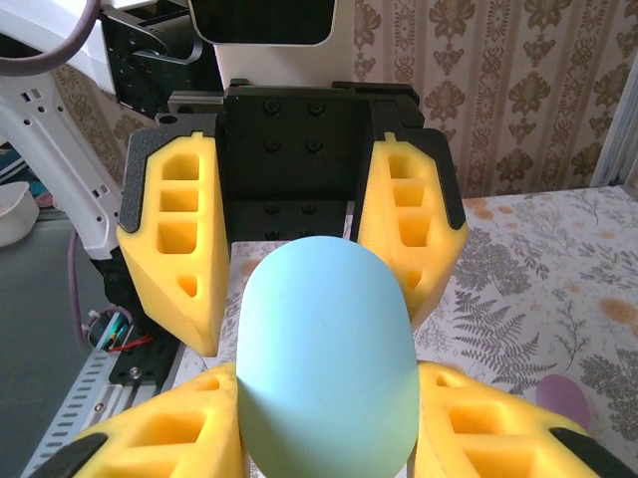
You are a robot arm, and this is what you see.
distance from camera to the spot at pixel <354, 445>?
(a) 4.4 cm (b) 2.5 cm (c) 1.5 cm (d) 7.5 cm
d
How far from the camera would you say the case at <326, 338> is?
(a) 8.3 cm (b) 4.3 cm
a
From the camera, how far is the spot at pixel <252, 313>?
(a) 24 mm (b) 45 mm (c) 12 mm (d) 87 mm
d
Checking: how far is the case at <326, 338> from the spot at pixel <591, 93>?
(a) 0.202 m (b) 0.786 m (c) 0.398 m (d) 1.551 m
b
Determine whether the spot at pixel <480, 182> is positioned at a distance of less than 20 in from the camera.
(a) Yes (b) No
b
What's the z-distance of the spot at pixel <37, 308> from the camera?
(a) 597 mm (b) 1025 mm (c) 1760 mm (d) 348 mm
a
